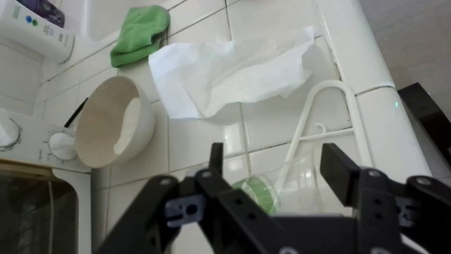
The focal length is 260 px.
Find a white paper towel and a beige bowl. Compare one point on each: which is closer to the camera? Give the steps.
White paper towel: at (209, 75), depth ≈ 32.8 cm
Beige bowl: at (99, 127), depth ≈ 36.8 cm
Compare the depths: 32.8 < 36.8
Closer: white paper towel
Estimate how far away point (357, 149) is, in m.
0.239
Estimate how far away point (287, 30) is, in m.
0.316
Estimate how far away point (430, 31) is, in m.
1.101
